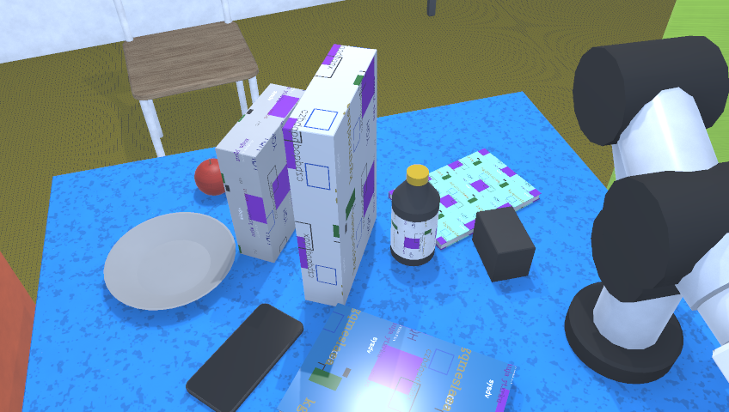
- Camera distance of the phone @ (x=244, y=359)?
- About 76.0 centimeters.
- Which one is more in the foreground, pixel (x=658, y=110) or the bottle @ (x=414, y=218)?
- That's pixel (x=658, y=110).
- Which is further into the scene, the box @ (x=260, y=174) or pixel (x=690, y=184)?
- That's the box @ (x=260, y=174).
- Depth check: which is nearer the camera, pixel (x=208, y=64) or the book @ (x=393, y=371)?
- The nearer one is the book @ (x=393, y=371).
